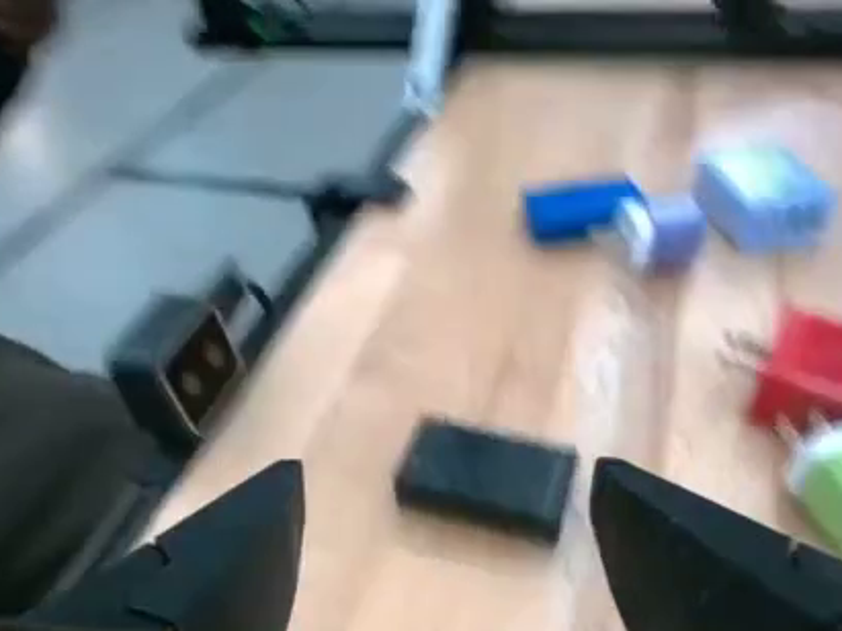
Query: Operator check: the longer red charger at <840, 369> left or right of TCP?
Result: right
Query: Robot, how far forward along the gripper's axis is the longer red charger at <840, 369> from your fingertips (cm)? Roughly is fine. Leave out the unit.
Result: 13
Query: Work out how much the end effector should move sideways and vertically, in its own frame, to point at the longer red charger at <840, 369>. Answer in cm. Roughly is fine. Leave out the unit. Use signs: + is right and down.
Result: 16, 3
